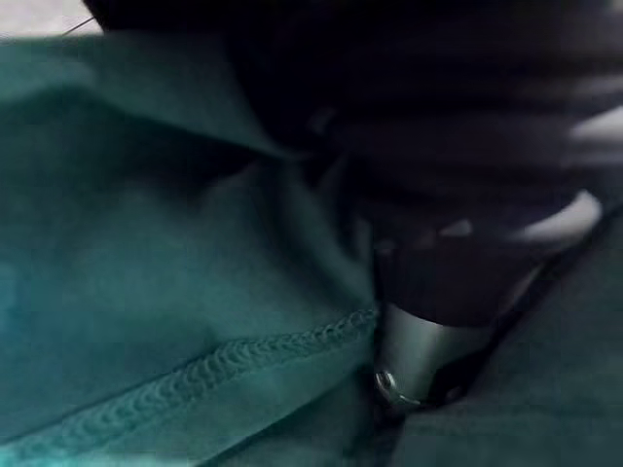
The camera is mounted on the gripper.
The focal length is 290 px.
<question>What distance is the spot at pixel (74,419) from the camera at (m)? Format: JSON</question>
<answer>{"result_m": 0.062}</answer>
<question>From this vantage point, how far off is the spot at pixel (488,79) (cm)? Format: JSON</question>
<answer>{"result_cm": 5.2}</answer>
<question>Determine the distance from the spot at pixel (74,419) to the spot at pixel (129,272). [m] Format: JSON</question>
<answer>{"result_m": 0.034}</answer>
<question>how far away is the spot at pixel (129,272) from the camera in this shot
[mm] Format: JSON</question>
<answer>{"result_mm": 78}</answer>
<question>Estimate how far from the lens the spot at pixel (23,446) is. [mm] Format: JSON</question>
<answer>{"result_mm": 57}</answer>
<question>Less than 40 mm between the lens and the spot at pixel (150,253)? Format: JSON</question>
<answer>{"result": false}</answer>
